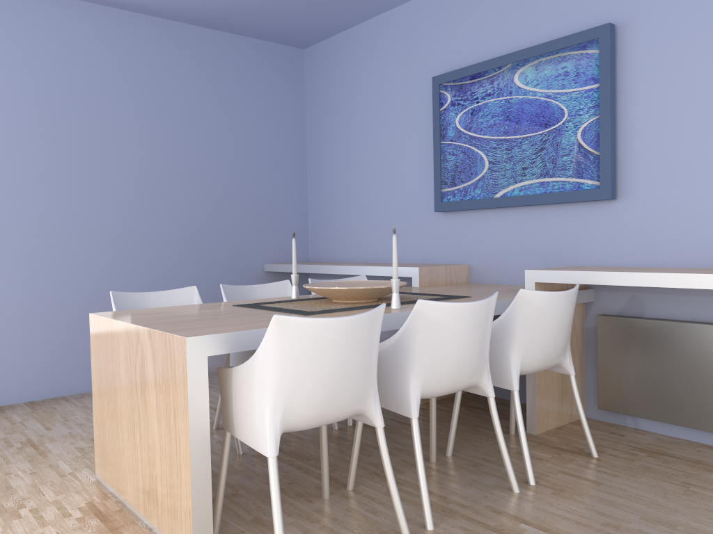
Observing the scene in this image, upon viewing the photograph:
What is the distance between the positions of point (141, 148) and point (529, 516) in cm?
362

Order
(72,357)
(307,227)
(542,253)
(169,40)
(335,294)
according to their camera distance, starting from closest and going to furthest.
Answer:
(335,294), (542,253), (72,357), (169,40), (307,227)

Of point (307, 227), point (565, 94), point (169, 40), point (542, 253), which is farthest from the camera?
point (307, 227)

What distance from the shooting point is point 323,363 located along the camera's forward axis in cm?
187

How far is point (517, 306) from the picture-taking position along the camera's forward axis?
8.41ft

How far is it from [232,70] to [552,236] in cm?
290

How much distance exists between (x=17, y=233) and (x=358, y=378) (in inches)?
120

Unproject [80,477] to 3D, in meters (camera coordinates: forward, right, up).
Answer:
(2.69, -1.20, -0.92)

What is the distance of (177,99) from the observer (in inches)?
184

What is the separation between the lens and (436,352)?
2228mm

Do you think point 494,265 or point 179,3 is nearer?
point 494,265

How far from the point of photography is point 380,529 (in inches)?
84.3

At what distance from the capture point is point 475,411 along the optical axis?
358 cm

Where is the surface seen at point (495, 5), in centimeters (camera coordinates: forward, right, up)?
(379, 85, 160)

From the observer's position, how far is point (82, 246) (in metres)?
4.25

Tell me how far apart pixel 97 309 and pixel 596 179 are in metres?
3.35

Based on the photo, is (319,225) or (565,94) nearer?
(565,94)

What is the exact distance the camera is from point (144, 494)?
222 centimetres

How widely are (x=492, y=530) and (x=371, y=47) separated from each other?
3660mm

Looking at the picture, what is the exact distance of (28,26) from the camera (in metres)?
4.02

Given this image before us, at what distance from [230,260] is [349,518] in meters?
3.06

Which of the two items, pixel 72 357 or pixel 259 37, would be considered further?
pixel 259 37

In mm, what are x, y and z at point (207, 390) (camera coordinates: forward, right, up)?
(1930, -467, -386)
